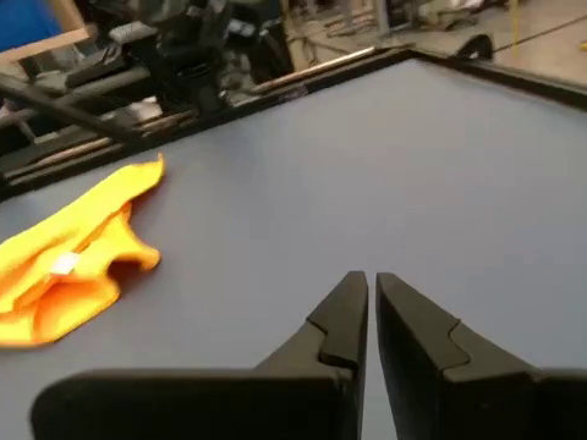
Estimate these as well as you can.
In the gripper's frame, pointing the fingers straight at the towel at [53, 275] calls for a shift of 25.0 cm to the left and 10.7 cm down.
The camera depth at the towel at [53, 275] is 33.9 cm.
